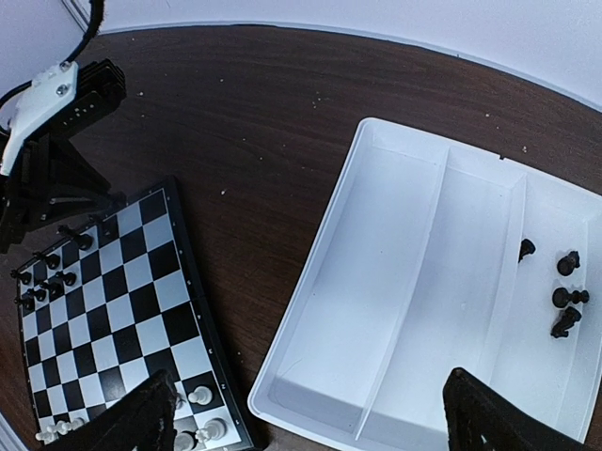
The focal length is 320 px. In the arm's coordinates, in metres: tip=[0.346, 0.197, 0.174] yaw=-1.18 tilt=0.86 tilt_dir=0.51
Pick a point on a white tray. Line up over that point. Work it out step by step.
White tray: at (415, 290)
Spot straight below the gripper: (337, 374)
Gap right in the picture ≈ 0.068 m
Gap up in the picture ≈ 0.065 m
Picture right, in the arm's axes = (cos(yaw), sin(yaw)) = (cos(-1.18), sin(-1.18)) = (0.381, -0.925)
Picture up, in the arm's axes = (-sin(yaw), cos(yaw)) = (0.925, 0.381)
Move = gap right × picture right + gap up × picture up = 0.068 × (0.381, -0.925) + 0.065 × (0.925, 0.381) = (0.086, -0.038) m
New position = tip + move = (0.346, 0.197) + (0.086, -0.038) = (0.432, 0.159) m
Length of the move = √(0.086² + (-0.038)²) = 0.094 m
Lined up already (within 0.02 m)? 0.094 ≥ 0.02, so no
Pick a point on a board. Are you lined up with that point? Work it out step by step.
Board: at (133, 318)
Spot straight below the gripper: (337, 374)
Gap right in the picture ≈ -0.187 m
Gap up in the picture ≈ 0.041 m
Picture right, in the arm's axes = (cos(yaw), sin(yaw)) = (cos(-1.18), sin(-1.18)) = (0.381, -0.925)
Picture up, in the arm's axes = (-sin(yaw), cos(yaw)) = (0.925, 0.381)
Move = gap right × picture right + gap up × picture up = -0.187 × (0.381, -0.925) + 0.041 × (0.925, 0.381) = (-0.033, 0.189) m
New position = tip + move = (0.346, 0.197) + (-0.033, 0.189) = (0.313, 0.386) m
Length of the move = √((-0.033)² + 0.189²) = 0.192 m
Lined up (within 0.02 m)? 0.192 ≥ 0.02, so no
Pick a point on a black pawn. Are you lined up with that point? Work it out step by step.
Black pawn: at (85, 241)
Spot straight below the gripper: (337, 374)
Gap right in the picture ≈ -0.269 m
Gap up in the picture ≈ 0.121 m
Picture right, in the arm's axes = (cos(yaw), sin(yaw)) = (cos(-1.18), sin(-1.18)) = (0.381, -0.925)
Picture up, in the arm's axes = (-sin(yaw), cos(yaw)) = (0.925, 0.381)
Move = gap right × picture right + gap up × picture up = -0.269 × (0.381, -0.925) + 0.121 × (0.925, 0.381) = (0.009, 0.295) m
New position = tip + move = (0.346, 0.197) + (0.009, 0.295) = (0.355, 0.492) m
Length of the move = √(0.009² + 0.295²) = 0.295 m
Lined up (within 0.02 m)? 0.295 ≥ 0.02, so no
